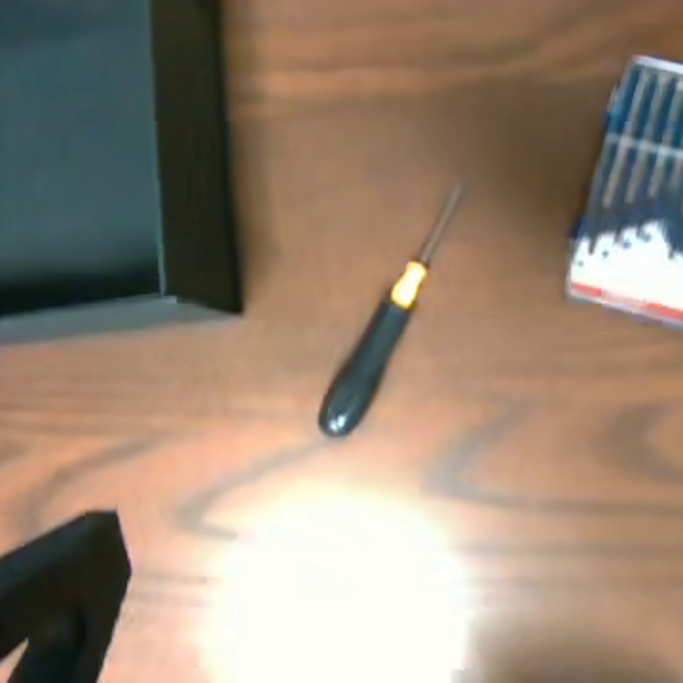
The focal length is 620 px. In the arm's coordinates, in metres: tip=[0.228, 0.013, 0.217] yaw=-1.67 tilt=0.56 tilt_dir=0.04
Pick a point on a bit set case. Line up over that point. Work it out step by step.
Bit set case: at (659, 190)
Spot straight below the gripper: (456, 461)
Gap right in the picture: about 0.108 m
Gap up in the picture: about 0.140 m
Picture right, in the arm's axes = (cos(yaw), sin(yaw)) = (cos(-1.67), sin(-1.67)) = (-0.099, -0.995)
Picture up, in the arm's axes = (-sin(yaw), cos(yaw)) = (0.995, -0.099)
Move = gap right * picture right + gap up * picture up = 0.108 * (-0.099, -0.995) + 0.140 * (0.995, -0.099) = (0.129, -0.121) m
New position = tip + move = (0.228, 0.013) + (0.129, -0.121) = (0.357, -0.108) m
Distance to move = sqrt(0.129^2 + (-0.121)^2) = 0.177 m
Lined up to begin with (within 0.02 m)? 0.177 >= 0.02, so no
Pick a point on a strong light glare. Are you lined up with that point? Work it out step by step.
Strong light glare: at (344, 570)
Spot straight below the gripper: (456, 461)
Gap right in the picture: about -0.059 m
Gap up in the picture: about -0.057 m
Picture right, in the arm's axes = (cos(yaw), sin(yaw)) = (cos(-1.67), sin(-1.67)) = (-0.099, -0.995)
Picture up, in the arm's axes = (-sin(yaw), cos(yaw)) = (0.995, -0.099)
Move = gap right * picture right + gap up * picture up = -0.059 * (-0.099, -0.995) + (-0.057) * (0.995, -0.099) = (-0.051, 0.064) m
New position = tip + move = (0.228, 0.013) + (-0.051, 0.064) = (0.177, 0.077) m
Distance to move = sqrt((-0.051)^2 + 0.064^2) = 0.082 m
Lined up (within 0.02 m)? 0.082 >= 0.02, so no
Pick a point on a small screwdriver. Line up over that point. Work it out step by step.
Small screwdriver: at (382, 321)
Spot straight below the gripper: (456, 461)
Gap right in the picture: about -0.037 m
Gap up in the picture: about 0.072 m
Picture right, in the arm's axes = (cos(yaw), sin(yaw)) = (cos(-1.67), sin(-1.67)) = (-0.099, -0.995)
Picture up, in the arm's axes = (-sin(yaw), cos(yaw)) = (0.995, -0.099)
Move = gap right * picture right + gap up * picture up = -0.037 * (-0.099, -0.995) + 0.072 * (0.995, -0.099) = (0.075, 0.030) m
New position = tip + move = (0.228, 0.013) + (0.075, 0.030) = (0.303, 0.043) m
Distance to move = sqrt(0.075^2 + 0.030^2) = 0.081 m
Lined up to begin with (within 0.02 m)? 0.081 >= 0.02, so no
